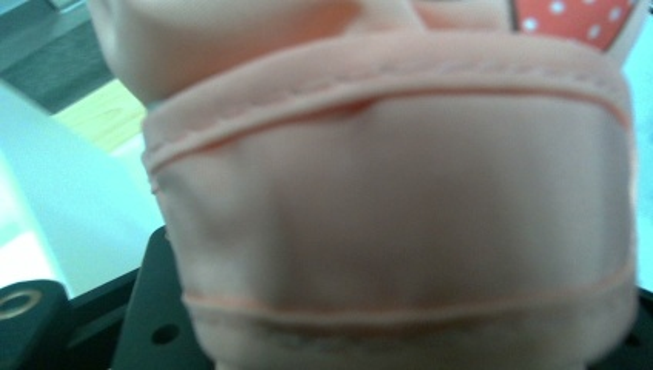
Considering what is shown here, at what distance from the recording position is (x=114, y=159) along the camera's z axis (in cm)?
29.3

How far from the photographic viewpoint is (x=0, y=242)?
0.267 metres

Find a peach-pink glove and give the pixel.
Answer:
[393,208]

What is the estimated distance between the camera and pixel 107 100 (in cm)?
34.7

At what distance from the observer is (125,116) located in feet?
1.112
